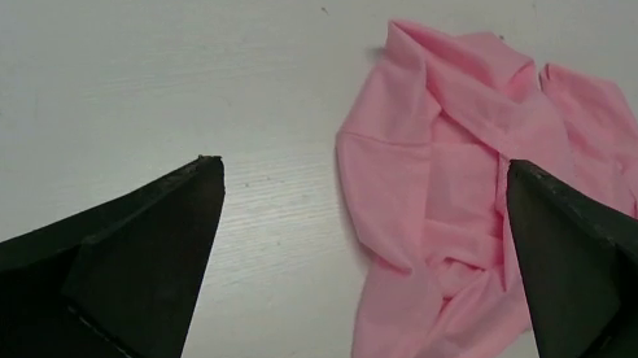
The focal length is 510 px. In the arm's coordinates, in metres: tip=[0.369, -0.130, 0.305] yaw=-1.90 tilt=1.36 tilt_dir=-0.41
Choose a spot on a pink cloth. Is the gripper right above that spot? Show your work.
Pink cloth: at (449, 107)
Going straight down, the gripper lands at: (244, 287)
Gap right in the image ≈ 0.163 m
Gap up in the image ≈ 0.167 m
Image right, in the arm's axes = (cos(yaw), sin(yaw)) = (cos(-1.90), sin(-1.90)) = (-0.323, -0.946)
Image up, in the arm's axes = (-sin(yaw), cos(yaw)) = (0.946, -0.323)
Move = gap right × image right + gap up × image up = 0.163 × (-0.323, -0.946) + 0.167 × (0.946, -0.323) = (0.105, -0.208) m
Goal = tip + move = (0.369, -0.130) + (0.105, -0.208) = (0.474, -0.338) m
Distance to move = √(0.105² + (-0.208)²) = 0.233 m
Lined up (within 0.02 m)? 0.233 ≥ 0.02, so no
